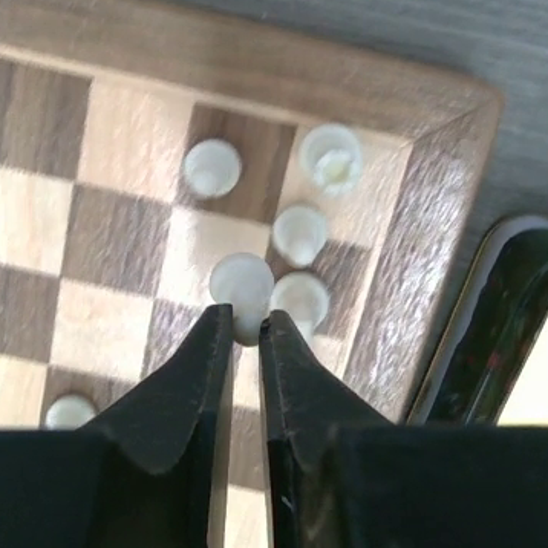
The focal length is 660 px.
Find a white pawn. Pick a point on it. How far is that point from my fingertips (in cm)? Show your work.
Where the fingertips would meet: at (243, 322), depth ~ 14.9 cm
White pawn: at (239, 276), depth ~ 15.9 cm
Ahead = object depth - fingertip depth = 15.9 - 14.9 = 1.0 cm
Right of the fingertips ~ -0.1 cm
Down from the fingertips ~ -1.0 cm
Straight-line distance = sqrt(ahead**2 + right**2 + down**2) = sqrt(1.0**2 + (-0.1)**2 + (-1.0)**2) = 1.4 cm
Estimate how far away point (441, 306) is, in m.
0.226
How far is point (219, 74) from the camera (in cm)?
18.4
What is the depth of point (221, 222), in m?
0.196
